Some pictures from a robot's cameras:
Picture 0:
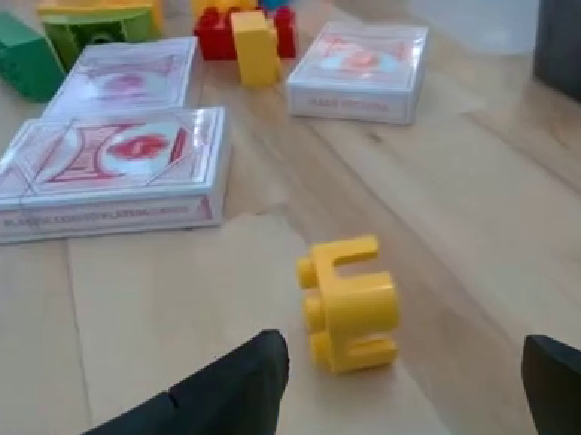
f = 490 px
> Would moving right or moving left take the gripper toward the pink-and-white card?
Left.
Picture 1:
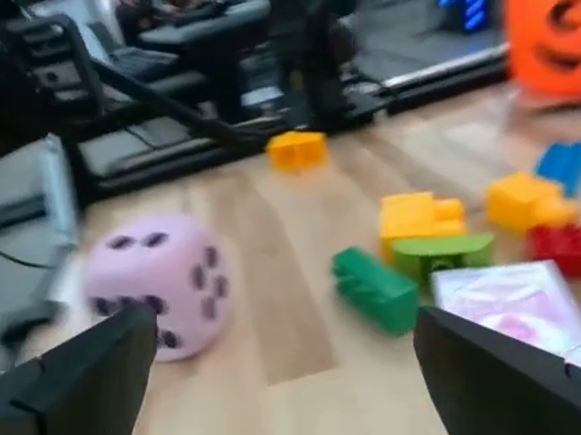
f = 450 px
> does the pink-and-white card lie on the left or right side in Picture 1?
Right.
